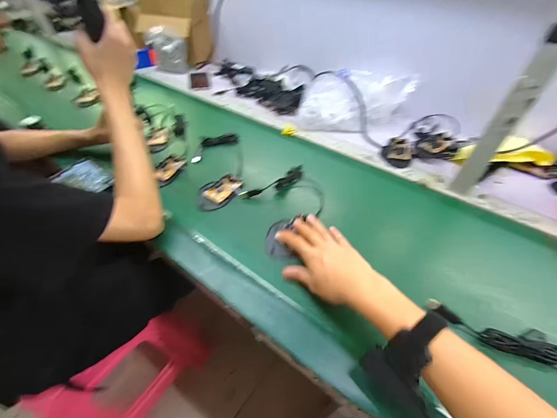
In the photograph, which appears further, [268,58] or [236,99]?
[268,58]

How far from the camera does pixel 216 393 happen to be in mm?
925

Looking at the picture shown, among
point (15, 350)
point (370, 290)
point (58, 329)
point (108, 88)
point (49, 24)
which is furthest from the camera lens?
point (49, 24)

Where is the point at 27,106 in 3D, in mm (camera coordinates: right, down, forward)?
(-992, -407, 1038)

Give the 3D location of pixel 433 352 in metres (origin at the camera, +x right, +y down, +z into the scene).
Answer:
(0.145, 0.134, 0.246)

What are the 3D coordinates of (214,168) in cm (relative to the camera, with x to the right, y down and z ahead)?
(-15.4, -9.7, 62.9)

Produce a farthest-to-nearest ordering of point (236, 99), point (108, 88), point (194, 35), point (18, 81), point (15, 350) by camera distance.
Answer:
point (18, 81) > point (194, 35) > point (236, 99) > point (15, 350) > point (108, 88)

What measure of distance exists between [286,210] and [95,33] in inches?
17.49

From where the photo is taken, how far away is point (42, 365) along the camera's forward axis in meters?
0.595

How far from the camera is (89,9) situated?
394mm

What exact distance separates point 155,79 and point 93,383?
0.910 metres

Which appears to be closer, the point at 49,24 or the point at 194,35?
the point at 194,35

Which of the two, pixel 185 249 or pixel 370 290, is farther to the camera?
pixel 185 249

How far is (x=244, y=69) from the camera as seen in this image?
3.165 ft

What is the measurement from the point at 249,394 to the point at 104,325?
56.6cm

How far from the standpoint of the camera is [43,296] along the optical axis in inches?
22.45

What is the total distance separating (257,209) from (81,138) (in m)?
0.409

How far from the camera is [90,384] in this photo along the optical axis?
2.054ft

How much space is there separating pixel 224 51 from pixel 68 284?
932mm

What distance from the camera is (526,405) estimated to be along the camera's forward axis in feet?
0.646

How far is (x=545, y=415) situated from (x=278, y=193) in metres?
0.458

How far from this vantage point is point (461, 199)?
0.548m

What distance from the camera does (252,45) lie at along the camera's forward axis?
0.975 m
